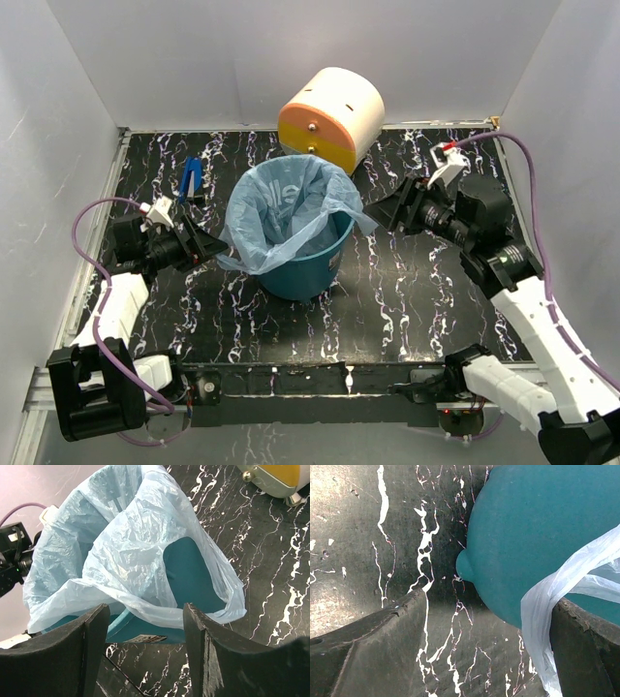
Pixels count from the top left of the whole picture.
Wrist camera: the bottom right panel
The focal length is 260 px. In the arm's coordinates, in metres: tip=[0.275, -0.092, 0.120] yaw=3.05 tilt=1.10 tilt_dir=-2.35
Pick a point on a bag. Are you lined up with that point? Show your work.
Bag: pixel (599, 561)
Spot straight below the gripper: (484, 595)
Error right in the image ~ 0.021 m
Error up in the image ~ 0.021 m
Image right, in the arm's axes = (cos(yaw), sin(yaw)) = (cos(3.05), sin(3.05)) = (-0.996, 0.091)
Image up, in the arm's axes = (-sin(yaw), cos(yaw)) = (-0.091, -0.996)
Move = error right * image right + error up * image up = 0.021 * (-0.996, 0.091) + 0.021 * (-0.091, -0.996) = (-0.023, -0.019) m
Target = tip + move = (0.275, -0.092) + (-0.023, -0.019) = (0.252, -0.111) m
Distance to move = sqrt((-0.023)**2 + (-0.019)**2) = 0.030 m
Lined up (within 0.02 m)? 0.030 >= 0.02, so no
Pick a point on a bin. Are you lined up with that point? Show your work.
Bin: pixel (552, 513)
Spot straight below the gripper: (484, 595)
Error right in the image ~ 0.068 m
Error up in the image ~ 0.049 m
Image right, in the arm's axes = (cos(yaw), sin(yaw)) = (cos(3.05), sin(3.05)) = (-0.996, 0.091)
Image up, in the arm's axes = (-sin(yaw), cos(yaw)) = (-0.091, -0.996)
Move = error right * image right + error up * image up = 0.068 * (-0.996, 0.091) + 0.049 * (-0.091, -0.996) = (-0.072, -0.043) m
Target = tip + move = (0.275, -0.092) + (-0.072, -0.043) = (0.203, -0.135) m
Distance to move = sqrt((-0.072)**2 + (-0.043)**2) = 0.084 m
Lined up (within 0.02 m)? 0.084 >= 0.02, so no
